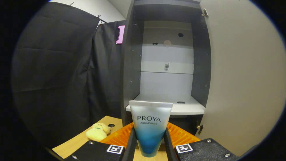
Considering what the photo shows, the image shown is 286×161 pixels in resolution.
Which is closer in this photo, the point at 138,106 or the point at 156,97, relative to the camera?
the point at 138,106

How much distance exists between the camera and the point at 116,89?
2.927 feet

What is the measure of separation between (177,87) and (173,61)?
186mm

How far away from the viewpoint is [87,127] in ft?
2.578

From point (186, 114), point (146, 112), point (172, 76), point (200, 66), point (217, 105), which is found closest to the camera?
point (146, 112)

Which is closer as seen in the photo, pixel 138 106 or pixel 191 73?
pixel 138 106

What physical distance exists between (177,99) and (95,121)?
916 mm

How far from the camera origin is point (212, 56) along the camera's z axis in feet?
0.960

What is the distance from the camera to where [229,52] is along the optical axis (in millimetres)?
179

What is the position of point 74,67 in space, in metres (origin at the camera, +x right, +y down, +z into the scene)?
(-0.677, -0.142, 0.758)

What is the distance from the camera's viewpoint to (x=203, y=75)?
388 millimetres

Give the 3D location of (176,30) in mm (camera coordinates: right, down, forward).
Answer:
(223, -395, 546)

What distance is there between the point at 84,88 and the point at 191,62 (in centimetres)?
98.2

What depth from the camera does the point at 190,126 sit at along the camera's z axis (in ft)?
1.427

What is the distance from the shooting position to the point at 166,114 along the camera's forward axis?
0.102 meters

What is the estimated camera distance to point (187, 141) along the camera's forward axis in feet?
0.239

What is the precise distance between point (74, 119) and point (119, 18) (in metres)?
2.285
